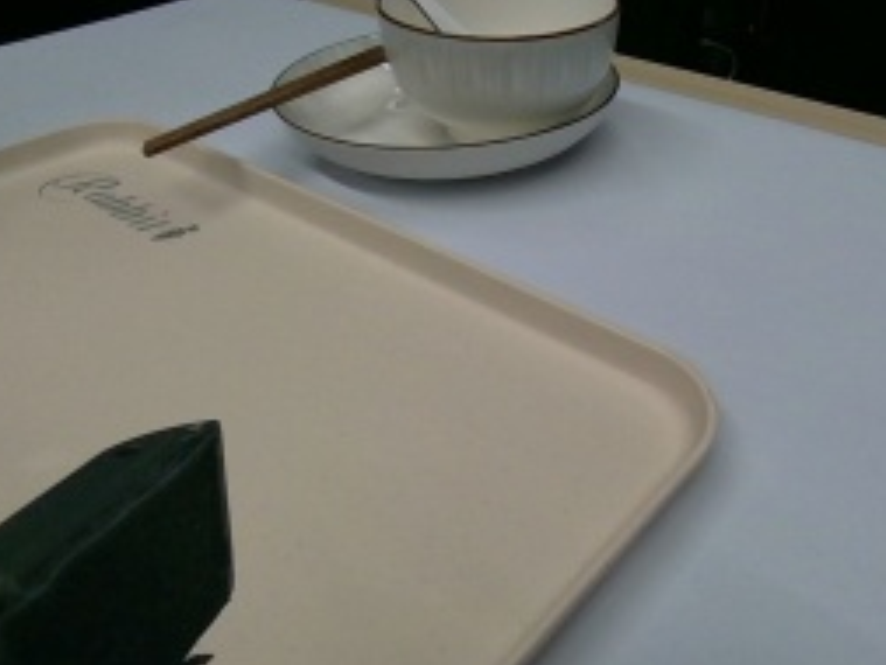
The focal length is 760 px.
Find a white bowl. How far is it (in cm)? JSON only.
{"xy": [499, 78], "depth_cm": 32.9}
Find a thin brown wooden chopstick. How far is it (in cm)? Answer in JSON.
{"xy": [344, 68], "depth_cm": 35.9}
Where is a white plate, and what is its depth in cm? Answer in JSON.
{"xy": [414, 148], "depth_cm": 33.2}
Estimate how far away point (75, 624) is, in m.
0.064
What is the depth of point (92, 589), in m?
0.066
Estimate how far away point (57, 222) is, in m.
0.340
